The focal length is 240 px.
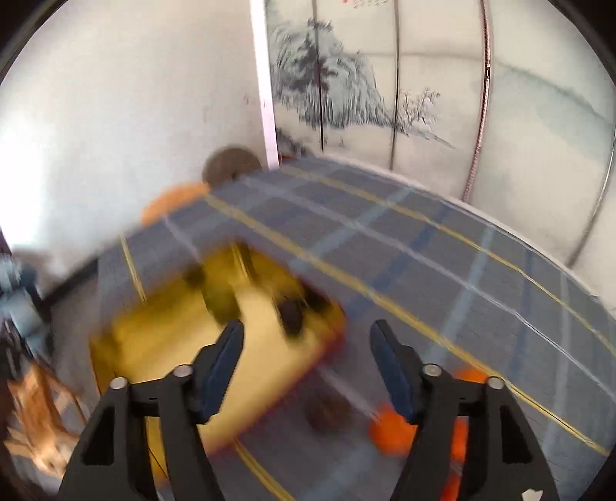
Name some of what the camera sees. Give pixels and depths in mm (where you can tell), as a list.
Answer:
- dark fruit [292,313]: 239 mm
- wooden chair [42,420]

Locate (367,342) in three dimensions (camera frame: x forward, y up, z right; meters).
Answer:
(0.227, -0.081, 0.062)

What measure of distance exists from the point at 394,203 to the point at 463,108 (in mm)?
557

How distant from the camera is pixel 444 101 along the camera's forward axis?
23.88 inches

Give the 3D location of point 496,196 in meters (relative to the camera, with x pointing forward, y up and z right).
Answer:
(0.591, 0.224, 0.643)

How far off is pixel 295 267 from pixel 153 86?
156.3cm

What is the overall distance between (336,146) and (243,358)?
1.324 meters

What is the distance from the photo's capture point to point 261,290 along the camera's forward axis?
0.287 m

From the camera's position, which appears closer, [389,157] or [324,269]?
[324,269]

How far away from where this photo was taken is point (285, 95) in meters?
1.296

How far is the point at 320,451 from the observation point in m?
0.150

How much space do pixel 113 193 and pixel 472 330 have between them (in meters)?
1.790

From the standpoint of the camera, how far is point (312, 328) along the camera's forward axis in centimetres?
24.3

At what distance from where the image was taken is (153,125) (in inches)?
42.64

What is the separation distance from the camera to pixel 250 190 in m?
0.501

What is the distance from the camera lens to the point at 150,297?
0.220m

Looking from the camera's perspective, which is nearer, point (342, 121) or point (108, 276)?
point (108, 276)
